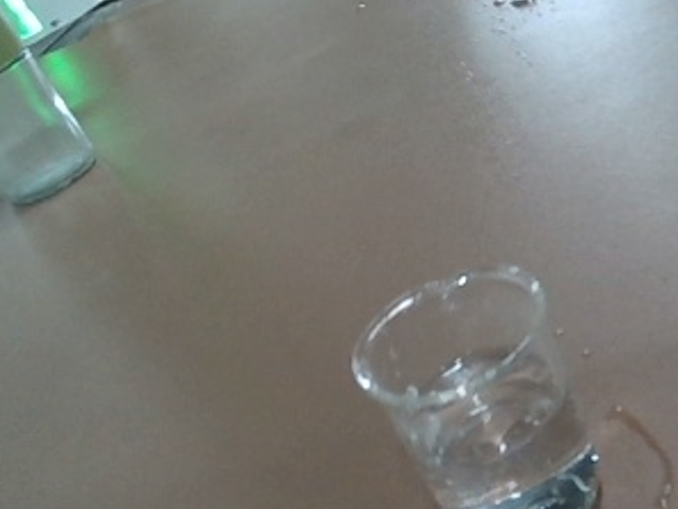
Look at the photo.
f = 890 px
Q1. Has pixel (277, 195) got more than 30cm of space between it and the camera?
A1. Yes

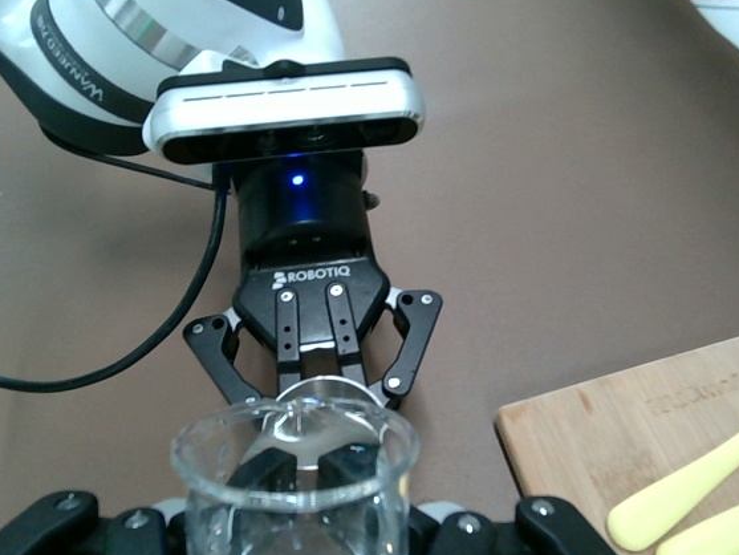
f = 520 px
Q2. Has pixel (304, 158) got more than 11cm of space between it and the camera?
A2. Yes

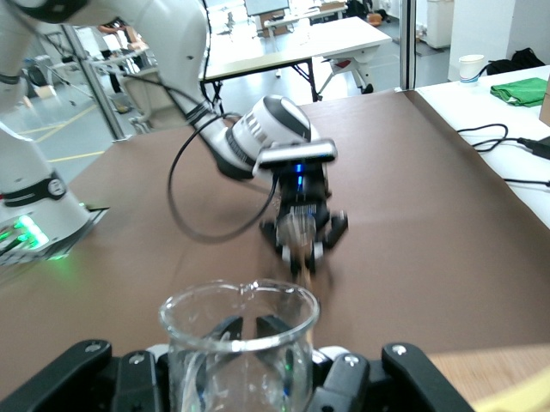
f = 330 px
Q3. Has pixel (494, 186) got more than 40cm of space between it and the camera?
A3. Yes

